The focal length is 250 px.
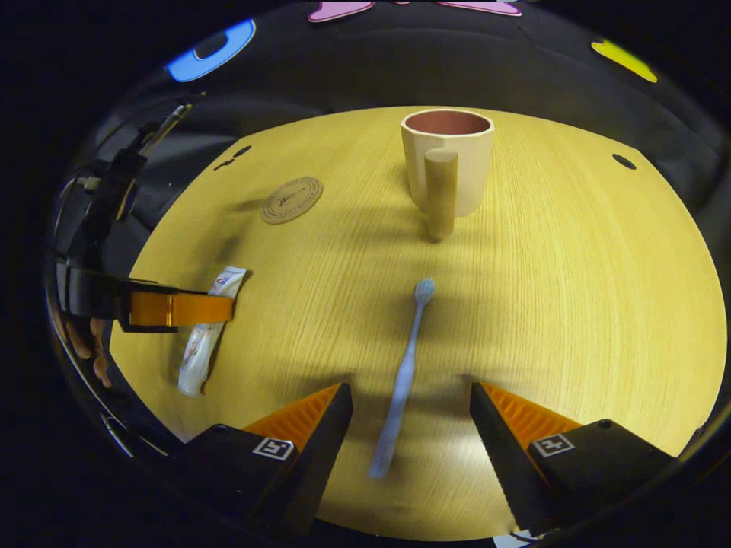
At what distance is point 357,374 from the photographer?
164mm

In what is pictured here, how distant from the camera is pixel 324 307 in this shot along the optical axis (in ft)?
0.655

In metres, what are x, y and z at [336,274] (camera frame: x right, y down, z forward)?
(-0.026, 0.000, 0.214)

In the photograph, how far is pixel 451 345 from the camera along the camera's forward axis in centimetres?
15.7

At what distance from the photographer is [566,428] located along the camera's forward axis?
0.057 m

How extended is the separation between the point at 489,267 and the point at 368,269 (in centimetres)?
10.1

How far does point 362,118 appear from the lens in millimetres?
409

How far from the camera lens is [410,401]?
0.144 meters

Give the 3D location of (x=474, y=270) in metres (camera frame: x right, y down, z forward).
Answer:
(0.087, -0.004, 0.182)

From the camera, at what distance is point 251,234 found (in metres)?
0.279

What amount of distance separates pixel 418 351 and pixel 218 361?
196 millimetres

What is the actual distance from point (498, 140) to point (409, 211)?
0.220 m

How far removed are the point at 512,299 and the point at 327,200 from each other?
0.226 meters

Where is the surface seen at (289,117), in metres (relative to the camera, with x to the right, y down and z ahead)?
(-0.219, -0.455, 0.491)

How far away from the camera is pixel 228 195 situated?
362mm

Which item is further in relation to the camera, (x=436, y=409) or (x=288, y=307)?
(x=288, y=307)

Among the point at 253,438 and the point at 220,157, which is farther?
the point at 220,157

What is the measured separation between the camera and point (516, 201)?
0.208 meters

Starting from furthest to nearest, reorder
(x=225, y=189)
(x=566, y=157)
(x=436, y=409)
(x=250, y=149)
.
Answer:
(x=250, y=149) > (x=225, y=189) > (x=566, y=157) > (x=436, y=409)

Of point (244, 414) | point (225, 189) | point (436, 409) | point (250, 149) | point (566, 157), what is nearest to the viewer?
point (436, 409)

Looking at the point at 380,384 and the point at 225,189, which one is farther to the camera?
the point at 225,189

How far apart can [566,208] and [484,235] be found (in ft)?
0.374

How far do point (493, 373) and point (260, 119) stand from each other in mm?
757
